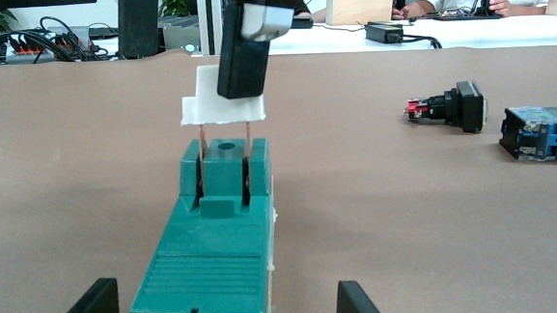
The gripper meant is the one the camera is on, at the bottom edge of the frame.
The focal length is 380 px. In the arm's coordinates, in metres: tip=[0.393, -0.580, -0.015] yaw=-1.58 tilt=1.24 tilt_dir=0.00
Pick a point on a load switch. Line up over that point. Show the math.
Load switch: at (215, 280)
Going straight down, the gripper lands at: (228, 299)
Offset right in the picture ≈ -0.001 m
Offset up in the picture ≈ -0.027 m (measured parallel to the ground, though from here the point appears above the landing spot)
Picture right, in the arm's axes = (cos(yaw), sin(yaw)) = (cos(-1.58), sin(-1.58)) = (-0.009, -1.000)
Picture up, in the arm's axes = (-sin(yaw), cos(yaw)) = (1.000, -0.009)
Move = offset right × picture right + offset up × picture up = -0.001 × (-0.009, -1.000) + (-0.027) × (1.000, -0.009) = (-0.027, 0.001) m
Goal = tip + move = (0.393, -0.580) + (-0.027, 0.001) = (0.366, -0.579) m
Distance to move = √((-0.027)² + 0.001²) = 0.027 m
Already lined up (within 0.02 m)? 0.027 ≥ 0.02, so no
